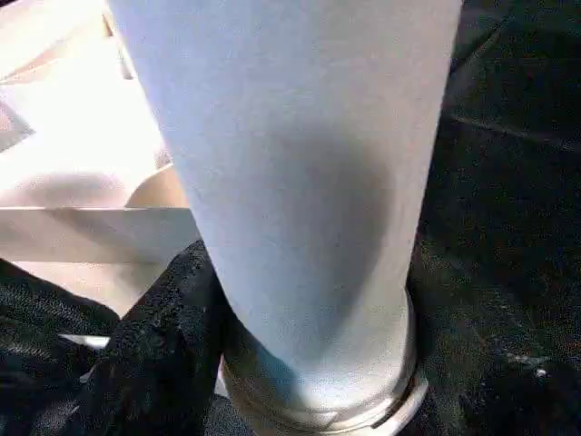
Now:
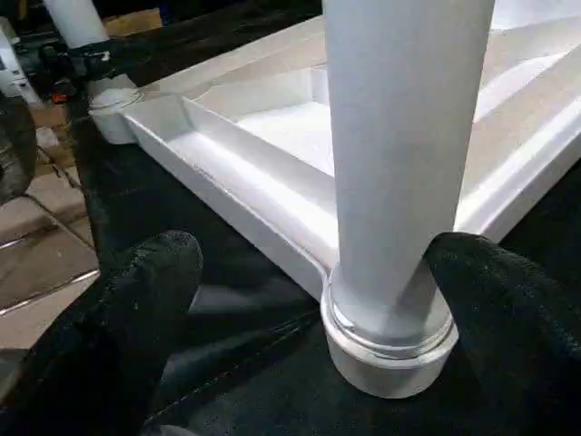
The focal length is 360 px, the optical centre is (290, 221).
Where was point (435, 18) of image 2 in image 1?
moved
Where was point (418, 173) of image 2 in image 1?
moved
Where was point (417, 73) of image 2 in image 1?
moved
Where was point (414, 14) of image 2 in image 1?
moved
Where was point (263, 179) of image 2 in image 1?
out of view
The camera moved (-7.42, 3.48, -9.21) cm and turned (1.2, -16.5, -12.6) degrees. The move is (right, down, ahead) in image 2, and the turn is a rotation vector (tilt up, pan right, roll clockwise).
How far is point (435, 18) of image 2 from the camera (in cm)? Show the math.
Match in image 1: it moved, so can't triangulate
Estimated depth ≈ 7.3 cm
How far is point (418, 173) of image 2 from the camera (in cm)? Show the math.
Match in image 1: it moved, so can't triangulate
Estimated depth ≈ 9.2 cm
